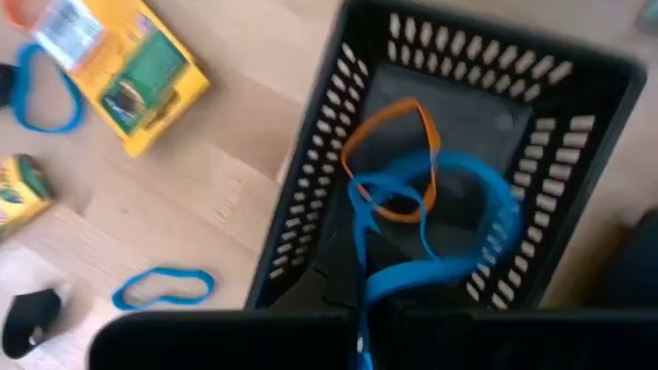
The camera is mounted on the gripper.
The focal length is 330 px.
[request] Estimate how far from the lens point <302, 218> is.
A: 4.8cm
B: 8.9cm
C: 16.6cm
[reply] C
[request] Distance of point <472, 278> from the lens?
A: 10.0cm
B: 17.3cm
C: 5.8cm
[reply] B
[request] Can you tell how far point <421, 39> is from the camera?
A: 27.7cm
B: 14.6cm
[reply] B
[request] What is the distance between point <635, 39> and point <302, 218>, measured point to point?
A: 27.4cm
B: 18.0cm
[reply] B
